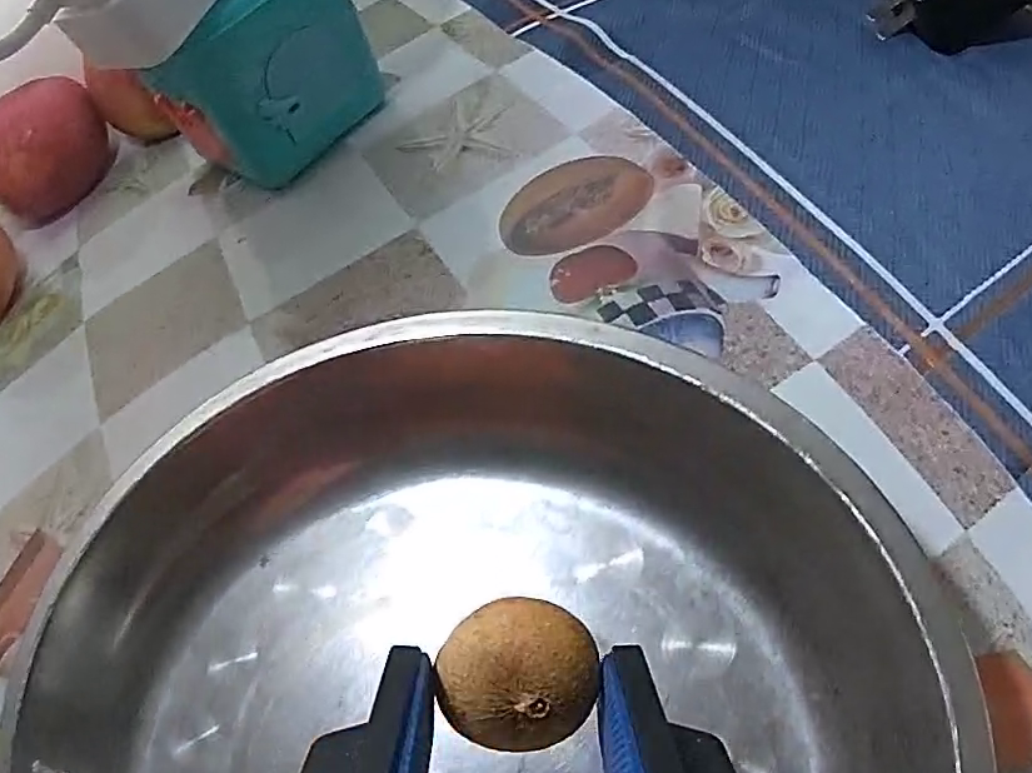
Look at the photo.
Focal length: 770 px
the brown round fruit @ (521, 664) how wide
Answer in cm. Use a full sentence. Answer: A gripper closing on the brown round fruit @ (521, 664) needs an opening of about 2.5 cm.
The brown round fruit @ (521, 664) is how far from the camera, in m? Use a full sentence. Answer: The z-distance from the camera to the brown round fruit @ (521, 664) is 0.113 m.
